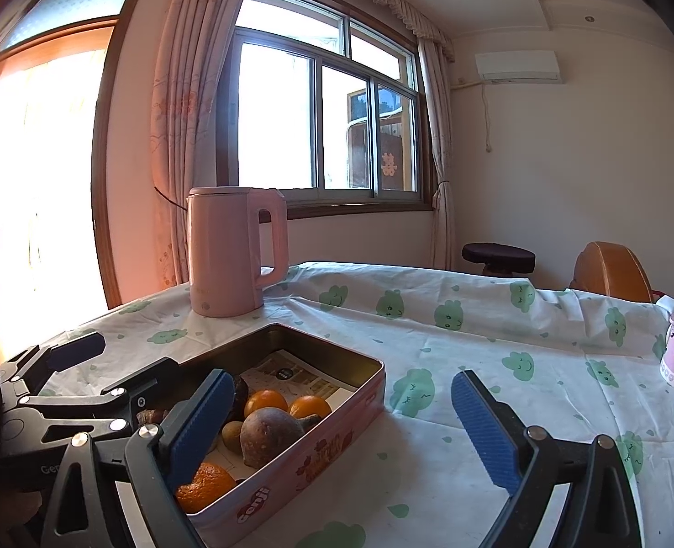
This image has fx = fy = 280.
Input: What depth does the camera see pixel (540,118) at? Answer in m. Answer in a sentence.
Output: The depth of pixel (540,118) is 1.646 metres.
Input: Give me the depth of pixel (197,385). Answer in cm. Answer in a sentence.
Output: Pixel (197,385) lies at roughly 24.0 centimetres from the camera.
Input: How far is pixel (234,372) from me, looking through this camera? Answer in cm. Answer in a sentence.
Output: Seen from the camera, pixel (234,372) lies at a depth of 27.9 centimetres.
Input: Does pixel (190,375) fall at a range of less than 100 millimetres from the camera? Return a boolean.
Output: false
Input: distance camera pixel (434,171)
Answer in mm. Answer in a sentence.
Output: The z-distance from the camera to pixel (434,171) is 2210 millimetres.
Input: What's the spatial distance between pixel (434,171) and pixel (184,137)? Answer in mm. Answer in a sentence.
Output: Pixel (184,137) lies at a distance from pixel (434,171) of about 1991 millimetres.
